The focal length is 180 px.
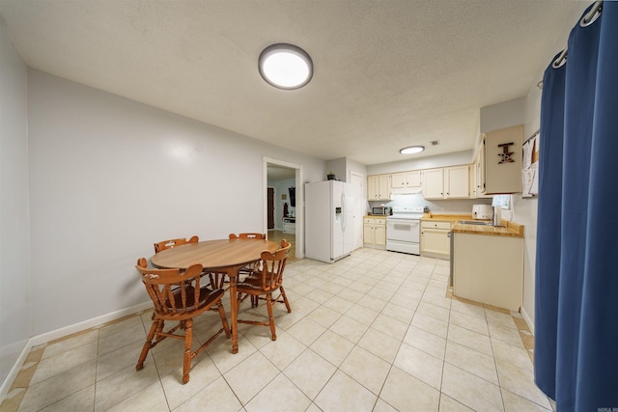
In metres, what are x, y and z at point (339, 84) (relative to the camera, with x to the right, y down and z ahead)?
(0.31, -1.23, 1.82)

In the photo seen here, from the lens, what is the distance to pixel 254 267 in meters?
2.24

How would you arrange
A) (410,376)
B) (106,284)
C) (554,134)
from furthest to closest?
(106,284) → (410,376) → (554,134)

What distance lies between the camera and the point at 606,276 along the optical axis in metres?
0.61

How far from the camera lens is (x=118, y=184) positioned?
6.56 ft

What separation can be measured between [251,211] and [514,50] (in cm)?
349

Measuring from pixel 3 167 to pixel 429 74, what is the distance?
3430mm

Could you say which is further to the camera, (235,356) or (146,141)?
(146,141)

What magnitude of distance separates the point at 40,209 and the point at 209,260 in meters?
1.65

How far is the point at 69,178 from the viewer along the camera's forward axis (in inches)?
69.1

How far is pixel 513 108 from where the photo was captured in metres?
2.10

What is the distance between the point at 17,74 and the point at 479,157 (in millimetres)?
5233

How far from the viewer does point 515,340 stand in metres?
1.64

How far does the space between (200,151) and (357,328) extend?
3.02 meters

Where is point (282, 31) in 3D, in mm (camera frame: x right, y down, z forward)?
(-188, -1235, 1274)

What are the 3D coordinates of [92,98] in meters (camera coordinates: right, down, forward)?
(-2.26, -1.12, 1.88)

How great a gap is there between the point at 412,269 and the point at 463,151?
294cm

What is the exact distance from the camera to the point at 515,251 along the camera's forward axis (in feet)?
6.72

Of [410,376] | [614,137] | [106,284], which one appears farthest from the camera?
[106,284]

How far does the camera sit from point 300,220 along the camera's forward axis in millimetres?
4070

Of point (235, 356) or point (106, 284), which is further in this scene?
point (106, 284)

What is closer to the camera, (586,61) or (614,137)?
(614,137)

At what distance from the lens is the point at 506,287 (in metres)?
2.11
